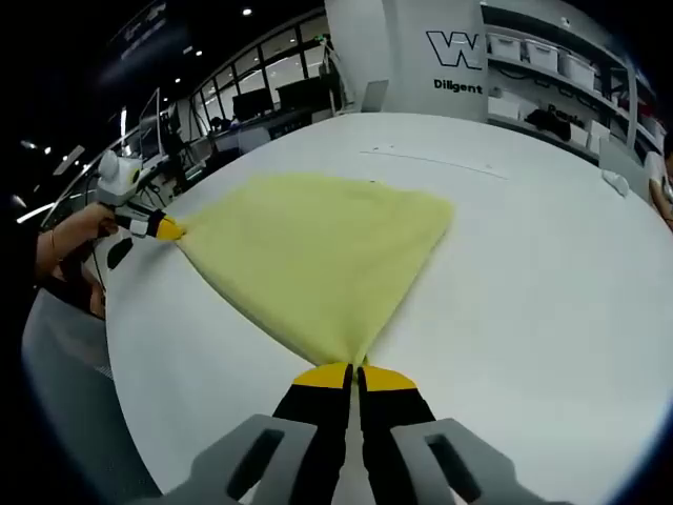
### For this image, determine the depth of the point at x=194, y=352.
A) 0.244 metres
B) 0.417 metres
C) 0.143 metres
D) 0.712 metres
C

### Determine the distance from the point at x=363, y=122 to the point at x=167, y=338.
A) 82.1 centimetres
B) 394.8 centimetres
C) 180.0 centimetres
A

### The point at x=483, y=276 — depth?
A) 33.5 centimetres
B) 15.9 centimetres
B

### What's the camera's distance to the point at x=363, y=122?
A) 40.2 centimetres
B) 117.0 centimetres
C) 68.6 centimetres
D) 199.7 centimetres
C

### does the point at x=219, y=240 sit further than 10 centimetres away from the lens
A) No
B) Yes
B

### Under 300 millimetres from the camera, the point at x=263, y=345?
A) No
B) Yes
B

